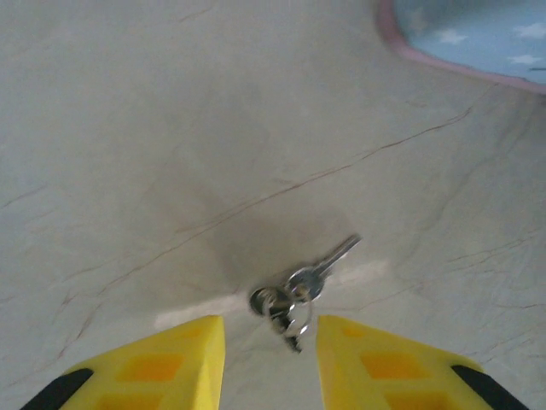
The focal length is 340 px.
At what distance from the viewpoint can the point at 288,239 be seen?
10.6 cm

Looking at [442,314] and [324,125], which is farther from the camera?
[442,314]

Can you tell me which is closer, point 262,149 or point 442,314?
point 262,149

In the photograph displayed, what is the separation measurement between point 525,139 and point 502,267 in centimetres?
4.7

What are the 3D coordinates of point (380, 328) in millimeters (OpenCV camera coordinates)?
(41, 44, 121)

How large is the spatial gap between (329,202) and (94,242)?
0.233 ft

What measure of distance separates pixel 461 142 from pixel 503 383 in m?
0.108

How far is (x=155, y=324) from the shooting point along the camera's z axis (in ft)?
0.346

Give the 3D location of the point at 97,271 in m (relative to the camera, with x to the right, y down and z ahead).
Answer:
(-0.050, 0.019, 0.098)

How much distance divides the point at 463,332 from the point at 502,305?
0.061ft

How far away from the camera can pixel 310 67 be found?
0.308 ft

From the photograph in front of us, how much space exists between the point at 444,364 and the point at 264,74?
0.264ft

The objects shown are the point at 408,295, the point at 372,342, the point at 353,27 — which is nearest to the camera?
the point at 372,342

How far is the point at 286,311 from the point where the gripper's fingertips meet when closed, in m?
0.018

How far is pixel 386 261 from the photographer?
0.115m

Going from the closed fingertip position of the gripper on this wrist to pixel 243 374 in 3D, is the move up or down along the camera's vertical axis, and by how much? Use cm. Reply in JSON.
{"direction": "down", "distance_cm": 2.3}

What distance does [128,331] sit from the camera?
10.5 centimetres

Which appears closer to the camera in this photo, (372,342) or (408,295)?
(372,342)

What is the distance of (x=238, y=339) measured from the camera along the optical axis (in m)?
0.112

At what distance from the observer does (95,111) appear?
0.286 feet

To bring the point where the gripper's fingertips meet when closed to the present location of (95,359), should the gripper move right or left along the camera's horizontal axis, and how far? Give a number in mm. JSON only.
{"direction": "left", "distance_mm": 36}

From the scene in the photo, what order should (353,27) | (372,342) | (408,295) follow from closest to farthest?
(372,342)
(353,27)
(408,295)

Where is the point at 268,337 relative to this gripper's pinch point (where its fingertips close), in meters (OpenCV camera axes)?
(-0.001, 0.010, 0.021)

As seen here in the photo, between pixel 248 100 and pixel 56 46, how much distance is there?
0.162 ft

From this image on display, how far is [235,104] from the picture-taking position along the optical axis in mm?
93

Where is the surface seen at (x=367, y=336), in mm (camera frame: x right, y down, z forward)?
(22, 29, 75)

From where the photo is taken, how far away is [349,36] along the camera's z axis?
0.307 ft
